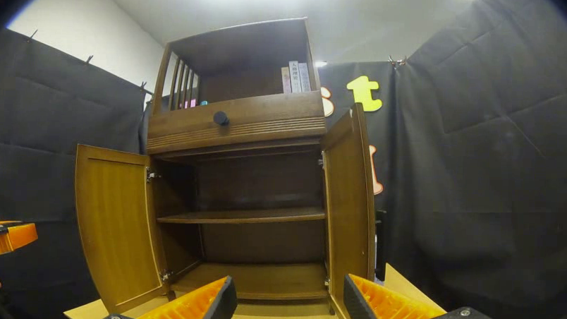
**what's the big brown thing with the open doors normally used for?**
storing things

**If I'm looking through this camera, how far away is the double-door shoe cabinet near column 251, row 201? In centimeters, please. Round it. Reply in plain English.**
Close to 83 centimeters.

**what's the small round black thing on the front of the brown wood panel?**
It's a knob.

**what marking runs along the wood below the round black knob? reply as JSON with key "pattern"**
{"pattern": "horizontal grooved lines"}

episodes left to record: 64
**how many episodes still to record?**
64 episodes

